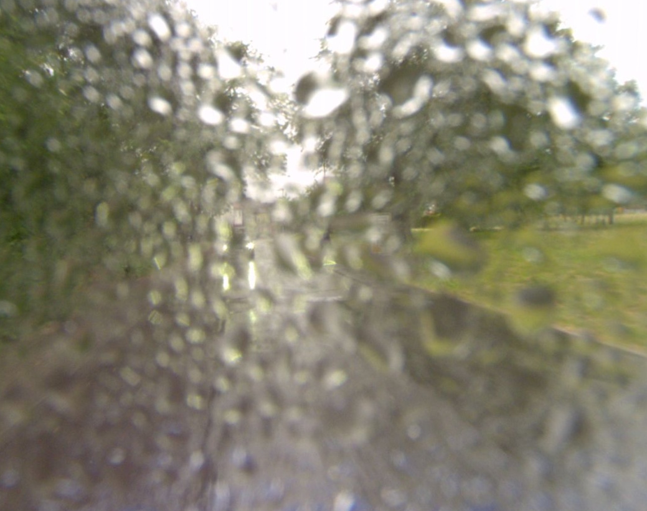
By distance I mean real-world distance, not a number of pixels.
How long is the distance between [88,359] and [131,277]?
8.56 metres

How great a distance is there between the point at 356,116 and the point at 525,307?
15014 millimetres

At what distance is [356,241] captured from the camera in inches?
1410

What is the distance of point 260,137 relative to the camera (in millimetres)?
38528

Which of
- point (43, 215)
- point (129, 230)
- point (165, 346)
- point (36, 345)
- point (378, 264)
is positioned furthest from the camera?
point (378, 264)

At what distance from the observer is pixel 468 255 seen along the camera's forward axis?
18368 mm

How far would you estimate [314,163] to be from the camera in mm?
29883

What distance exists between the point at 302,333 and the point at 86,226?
5.81 metres

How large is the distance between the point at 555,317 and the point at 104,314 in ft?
25.5

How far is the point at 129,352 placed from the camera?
25.0ft

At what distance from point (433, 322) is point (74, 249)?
6446 millimetres

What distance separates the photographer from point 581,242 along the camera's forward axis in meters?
18.0

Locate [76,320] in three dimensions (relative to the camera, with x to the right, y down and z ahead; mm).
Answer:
(-4214, 1101, 9016)

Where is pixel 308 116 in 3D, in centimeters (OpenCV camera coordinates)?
(-93, -623, 2525)

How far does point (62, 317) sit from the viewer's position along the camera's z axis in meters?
8.44

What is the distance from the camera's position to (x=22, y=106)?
6724 millimetres

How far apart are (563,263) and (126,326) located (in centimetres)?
992

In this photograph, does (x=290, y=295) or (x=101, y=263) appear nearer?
(x=101, y=263)

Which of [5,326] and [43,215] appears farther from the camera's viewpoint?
[43,215]

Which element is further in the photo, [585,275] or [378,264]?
[378,264]

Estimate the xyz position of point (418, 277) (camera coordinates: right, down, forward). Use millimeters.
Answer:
(2499, 626, 17013)

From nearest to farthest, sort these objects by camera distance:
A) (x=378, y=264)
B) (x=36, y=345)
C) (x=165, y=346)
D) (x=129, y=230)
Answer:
(x=36, y=345) < (x=165, y=346) < (x=129, y=230) < (x=378, y=264)

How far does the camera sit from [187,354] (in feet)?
24.9
